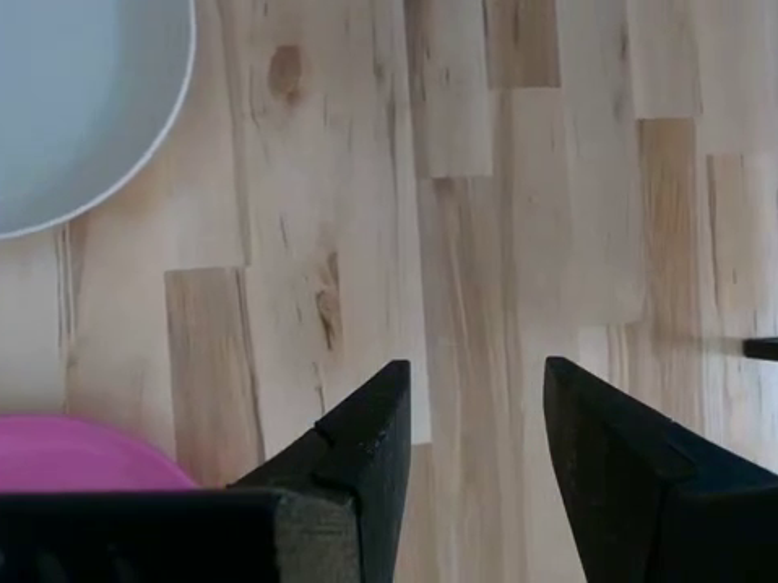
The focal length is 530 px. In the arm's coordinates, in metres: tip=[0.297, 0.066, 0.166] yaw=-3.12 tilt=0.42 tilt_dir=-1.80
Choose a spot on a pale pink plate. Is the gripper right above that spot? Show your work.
Pale pink plate: at (7, 453)
Going straight down, the gripper lands at: (414, 341)
Gap right in the image ≈ -0.192 m
Gap up in the image ≈ -0.050 m
Image right, in the arm's axes = (cos(yaw), sin(yaw)) = (cos(-3.12), sin(-3.12)) = (-1.000, -0.022)
Image up, in the arm's axes = (-sin(yaw), cos(yaw)) = (0.022, -1.000)
Move = gap right * image right + gap up * image up = -0.192 * (-1.000, -0.022) + (-0.050) * (0.022, -1.000) = (0.191, 0.054) m
Goal = tip + move = (0.297, 0.066) + (0.191, 0.054) = (0.488, 0.120) m
Length of the move = sqrt(0.191^2 + 0.054^2) = 0.198 m
Lined up (within 0.02 m)? 0.198 >= 0.02, so no
